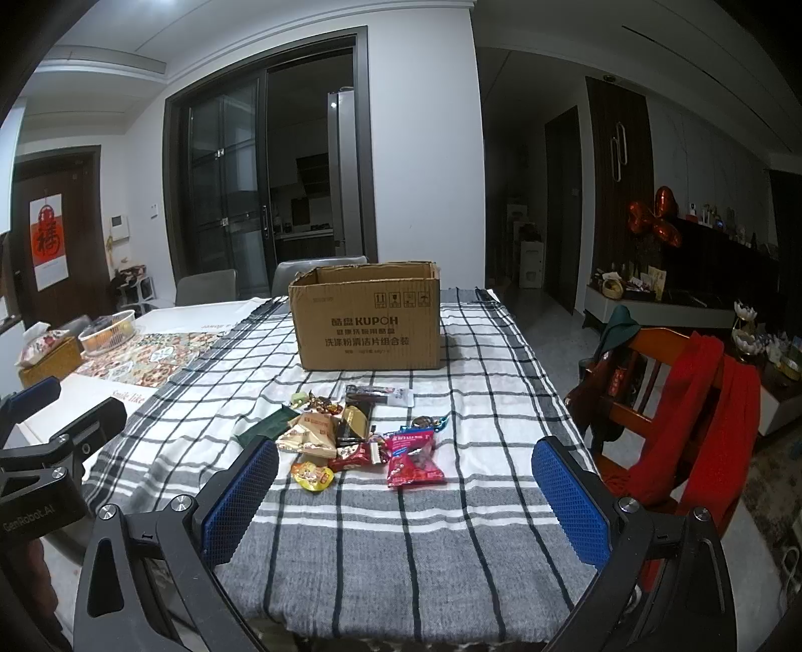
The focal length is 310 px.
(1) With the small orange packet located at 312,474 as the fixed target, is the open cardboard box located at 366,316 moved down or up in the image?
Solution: Down.
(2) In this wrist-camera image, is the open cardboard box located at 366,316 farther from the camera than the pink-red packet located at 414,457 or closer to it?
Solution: Farther.
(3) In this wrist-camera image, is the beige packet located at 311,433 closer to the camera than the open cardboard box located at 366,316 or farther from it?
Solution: Closer.
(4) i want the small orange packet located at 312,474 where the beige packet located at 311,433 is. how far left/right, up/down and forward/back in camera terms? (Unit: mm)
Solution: Left 7 mm, then up 36 mm, then forward 30 mm.
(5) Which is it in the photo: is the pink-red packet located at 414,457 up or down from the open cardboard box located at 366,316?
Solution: Down.
